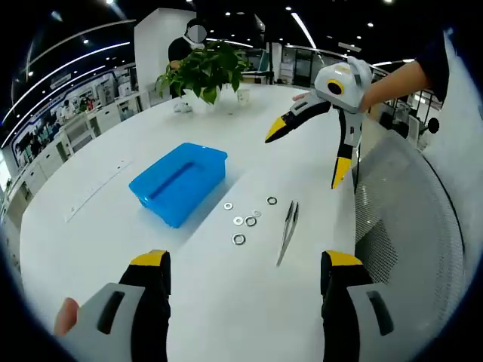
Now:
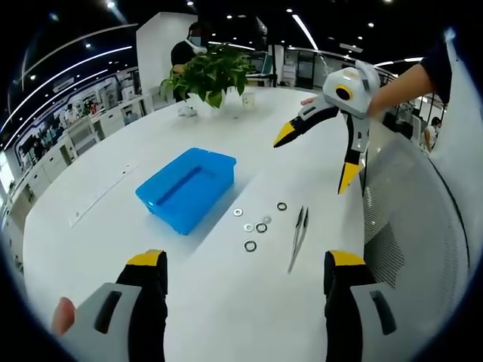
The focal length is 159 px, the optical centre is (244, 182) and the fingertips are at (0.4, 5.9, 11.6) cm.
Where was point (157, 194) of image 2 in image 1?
[150, 188]
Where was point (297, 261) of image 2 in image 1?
[286, 254]
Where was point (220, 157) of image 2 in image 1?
[212, 151]
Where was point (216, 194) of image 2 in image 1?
[207, 188]
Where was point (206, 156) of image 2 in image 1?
[198, 151]
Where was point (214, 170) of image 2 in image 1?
[206, 165]
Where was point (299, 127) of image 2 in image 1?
[291, 122]
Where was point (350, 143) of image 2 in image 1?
[343, 138]
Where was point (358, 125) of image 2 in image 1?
[350, 120]
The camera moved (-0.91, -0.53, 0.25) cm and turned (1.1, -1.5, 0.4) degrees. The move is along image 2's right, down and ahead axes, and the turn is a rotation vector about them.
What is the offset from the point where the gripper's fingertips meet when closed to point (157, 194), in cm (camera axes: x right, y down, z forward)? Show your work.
Match in image 1: (150, 188)
Lens distortion: too large to triangulate
Depth ≈ 28.1 cm
Right of the camera ≈ -17.2 cm
Down from the camera ≈ 2.4 cm
From the fingertips = (right, down, depth) − fingertips = (-17.2, 2.4, 28.1) − (0.4, 5.9, 11.6) = (-17.6, -3.5, 16.5) cm
Is that point where the fingertips would close? no
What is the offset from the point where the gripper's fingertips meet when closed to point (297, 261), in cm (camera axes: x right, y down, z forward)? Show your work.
Match in image 1: (286, 254)
Lens distortion: too large to triangulate
Depth ≈ 19.6 cm
Right of the camera ≈ 7.5 cm
Down from the camera ≈ 11.1 cm
From the fingertips = (right, down, depth) − fingertips = (7.5, 11.1, 19.6) − (0.4, 5.9, 11.6) = (7.1, 5.2, 8.0) cm
Is that point where the fingertips would close? no
